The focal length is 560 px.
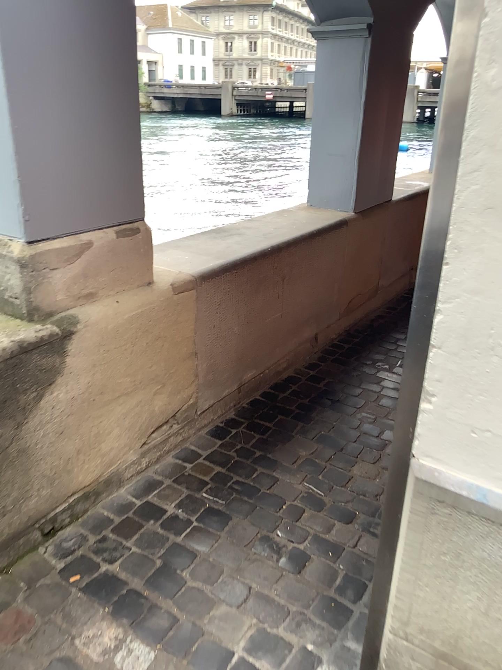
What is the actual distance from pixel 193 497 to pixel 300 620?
587mm

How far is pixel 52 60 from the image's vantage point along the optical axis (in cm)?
148

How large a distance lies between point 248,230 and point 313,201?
0.73 meters

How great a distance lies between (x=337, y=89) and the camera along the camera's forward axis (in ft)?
9.78

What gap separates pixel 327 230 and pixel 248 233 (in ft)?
1.48

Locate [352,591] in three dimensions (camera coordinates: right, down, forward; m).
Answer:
(0.29, 0.75, 1.59)

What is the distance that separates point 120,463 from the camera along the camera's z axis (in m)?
2.00

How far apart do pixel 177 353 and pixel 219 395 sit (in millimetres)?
394

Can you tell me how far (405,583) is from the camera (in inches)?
40.8

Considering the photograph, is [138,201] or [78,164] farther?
[138,201]

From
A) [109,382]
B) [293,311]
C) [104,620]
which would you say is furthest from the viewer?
[293,311]

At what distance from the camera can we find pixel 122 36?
5.33 feet

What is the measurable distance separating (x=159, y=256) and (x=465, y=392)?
1.58m

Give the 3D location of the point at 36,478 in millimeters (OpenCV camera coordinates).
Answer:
(-631, 447, 1648)

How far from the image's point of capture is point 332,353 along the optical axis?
309 cm

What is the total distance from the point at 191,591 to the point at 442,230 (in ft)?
4.05

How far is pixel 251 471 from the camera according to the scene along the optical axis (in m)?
2.09

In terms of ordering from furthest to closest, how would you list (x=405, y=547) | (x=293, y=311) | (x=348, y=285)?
(x=348, y=285) → (x=293, y=311) → (x=405, y=547)

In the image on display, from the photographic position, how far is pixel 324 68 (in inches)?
116

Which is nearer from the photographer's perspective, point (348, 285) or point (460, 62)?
point (460, 62)

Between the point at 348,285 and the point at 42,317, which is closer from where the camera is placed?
the point at 42,317

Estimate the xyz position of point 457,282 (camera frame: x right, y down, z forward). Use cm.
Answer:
(32, -7, 85)

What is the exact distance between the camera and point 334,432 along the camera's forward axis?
235 cm
